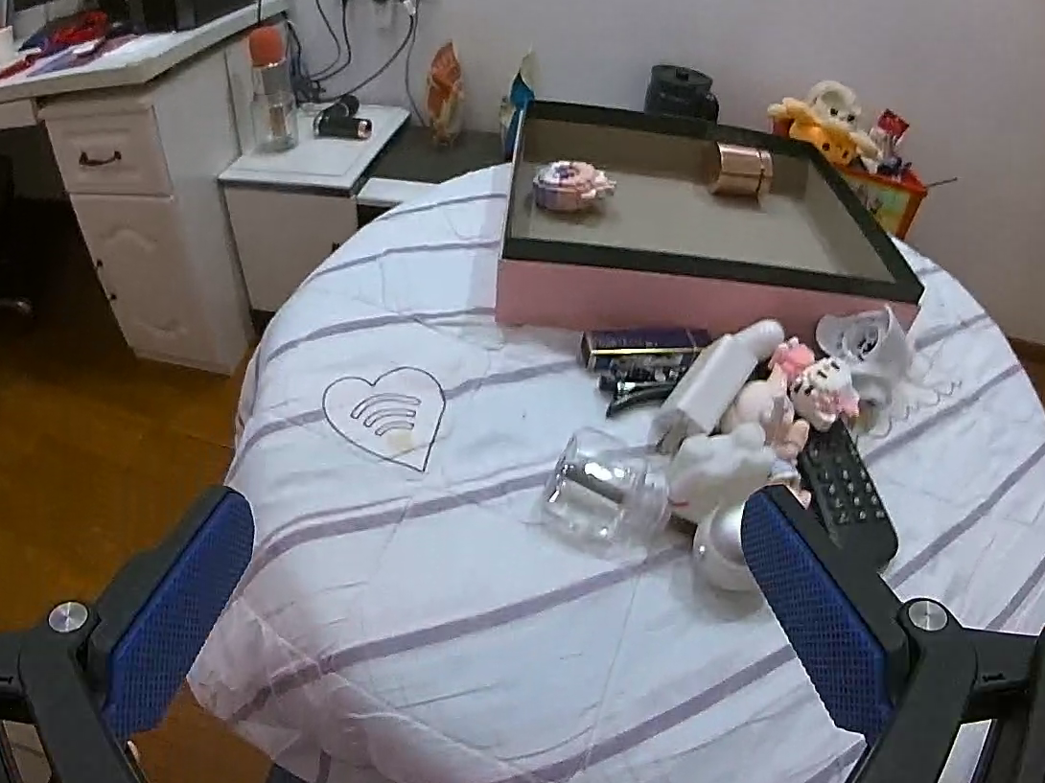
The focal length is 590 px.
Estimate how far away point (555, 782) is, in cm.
16.7
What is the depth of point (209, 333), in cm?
117.4
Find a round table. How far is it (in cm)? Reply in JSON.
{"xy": [507, 649], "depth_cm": 20.8}
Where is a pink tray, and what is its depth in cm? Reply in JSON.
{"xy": [699, 294], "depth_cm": 33.1}
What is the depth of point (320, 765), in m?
0.23
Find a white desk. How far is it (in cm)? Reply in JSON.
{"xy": [124, 93], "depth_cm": 81.7}
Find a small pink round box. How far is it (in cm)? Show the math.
Location: (571, 186)
Opposite edges: (533, 187), (614, 187)
Apparent size = 614 − 533 = 81 px
Real size ≈ 6.3 cm
Depth = focal length × real size ÷ apparent size = 590 × 6.3 ÷ 81 = 45.9 cm
